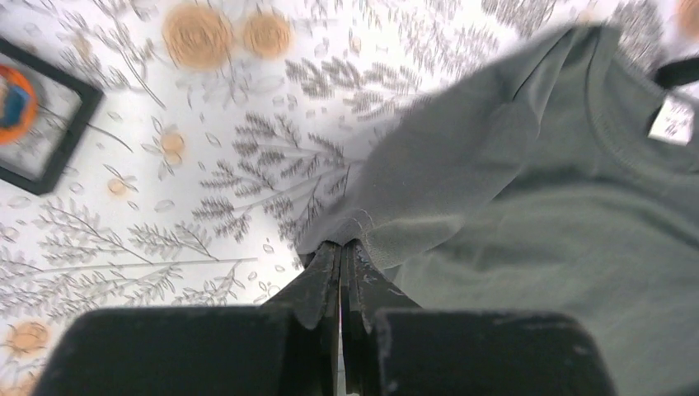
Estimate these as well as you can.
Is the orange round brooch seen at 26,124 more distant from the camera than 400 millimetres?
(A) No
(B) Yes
A
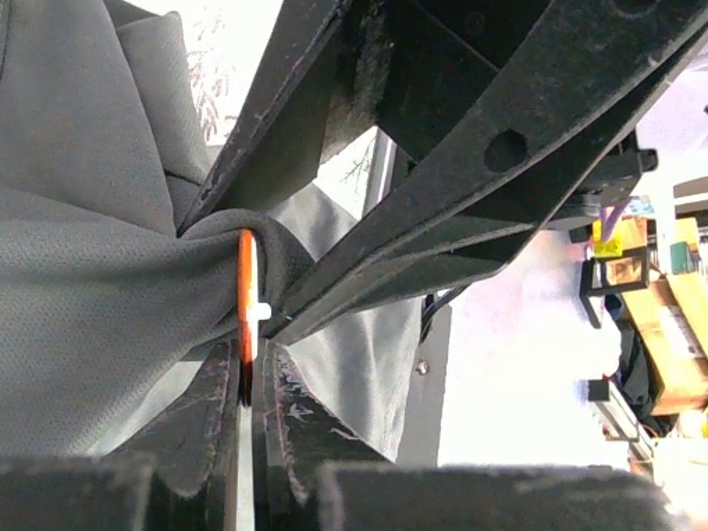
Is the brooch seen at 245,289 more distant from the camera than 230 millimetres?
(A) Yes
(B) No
B
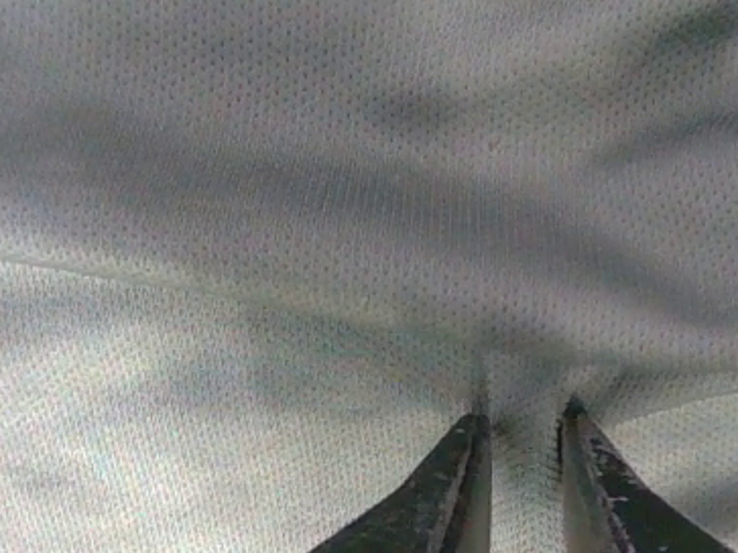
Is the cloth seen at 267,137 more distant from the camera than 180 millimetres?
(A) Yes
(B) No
B
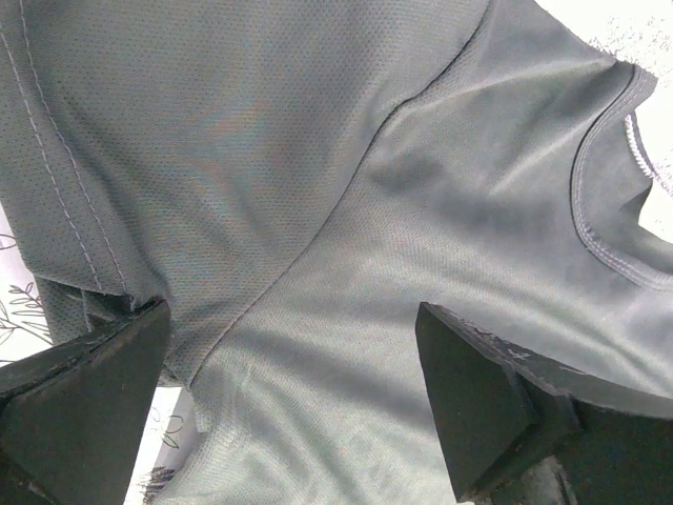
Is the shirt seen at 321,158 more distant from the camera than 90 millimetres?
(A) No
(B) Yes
B
